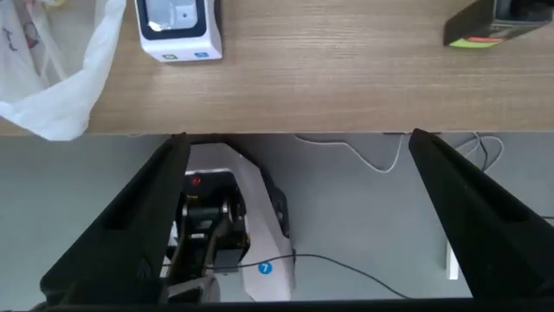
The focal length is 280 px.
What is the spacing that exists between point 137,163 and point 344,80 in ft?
3.276

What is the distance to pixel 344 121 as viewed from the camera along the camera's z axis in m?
0.396

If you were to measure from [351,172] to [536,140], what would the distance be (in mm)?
767

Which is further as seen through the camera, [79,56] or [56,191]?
[56,191]

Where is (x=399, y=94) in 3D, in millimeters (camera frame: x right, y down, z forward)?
(170, -83, 391)

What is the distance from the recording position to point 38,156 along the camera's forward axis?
1149 millimetres

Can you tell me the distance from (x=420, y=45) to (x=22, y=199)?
1529 mm

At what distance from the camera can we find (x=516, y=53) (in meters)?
0.384

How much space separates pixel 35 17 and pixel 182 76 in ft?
0.723

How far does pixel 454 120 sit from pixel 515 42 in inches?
5.09

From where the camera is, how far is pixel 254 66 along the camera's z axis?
393mm

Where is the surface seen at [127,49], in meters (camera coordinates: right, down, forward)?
(-0.211, -0.148, 0.398)

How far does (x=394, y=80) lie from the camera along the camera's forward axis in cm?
38.9

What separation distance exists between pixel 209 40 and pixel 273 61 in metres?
0.090

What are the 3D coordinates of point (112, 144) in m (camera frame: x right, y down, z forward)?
(-0.655, -0.039, 1.126)

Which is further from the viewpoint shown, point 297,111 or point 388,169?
point 388,169

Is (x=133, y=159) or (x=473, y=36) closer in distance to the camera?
(x=473, y=36)

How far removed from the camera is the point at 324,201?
116.3 cm

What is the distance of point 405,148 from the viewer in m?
1.149

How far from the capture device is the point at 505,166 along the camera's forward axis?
1158 mm

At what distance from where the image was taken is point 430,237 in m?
1.168
